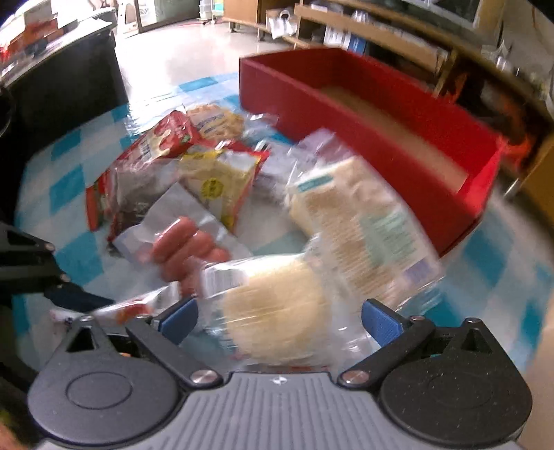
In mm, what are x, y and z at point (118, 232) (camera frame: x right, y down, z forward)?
(-115, -7, 158)

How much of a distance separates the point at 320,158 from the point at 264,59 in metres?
0.17

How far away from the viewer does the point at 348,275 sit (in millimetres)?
135

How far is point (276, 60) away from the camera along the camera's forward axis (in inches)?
10.24

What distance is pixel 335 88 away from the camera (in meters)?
0.33

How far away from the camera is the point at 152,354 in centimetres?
6.3

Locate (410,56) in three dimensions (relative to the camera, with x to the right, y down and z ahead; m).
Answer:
(0.407, -0.574, 0.570)

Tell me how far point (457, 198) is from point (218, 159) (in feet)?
0.53

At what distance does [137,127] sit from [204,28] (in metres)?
2.02

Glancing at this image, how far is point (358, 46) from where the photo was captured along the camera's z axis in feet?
2.51

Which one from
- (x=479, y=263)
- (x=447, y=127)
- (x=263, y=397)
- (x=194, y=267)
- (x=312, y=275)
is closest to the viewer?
(x=263, y=397)

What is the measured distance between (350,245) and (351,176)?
4.5cm

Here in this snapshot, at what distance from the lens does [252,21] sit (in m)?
1.07

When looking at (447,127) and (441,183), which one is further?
(447,127)

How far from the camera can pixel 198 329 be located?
14.1 centimetres

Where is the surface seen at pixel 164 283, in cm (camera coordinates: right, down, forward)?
(-7.4, 2.7, 15.4)

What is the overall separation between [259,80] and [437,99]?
0.21 meters

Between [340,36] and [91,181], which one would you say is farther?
[340,36]

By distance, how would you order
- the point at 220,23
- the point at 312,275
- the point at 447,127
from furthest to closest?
the point at 220,23 > the point at 447,127 > the point at 312,275

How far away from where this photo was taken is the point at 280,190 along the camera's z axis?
185 mm

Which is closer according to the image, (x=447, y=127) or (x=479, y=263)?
(x=479, y=263)

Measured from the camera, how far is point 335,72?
32.1cm

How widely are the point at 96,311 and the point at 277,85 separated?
0.757 feet
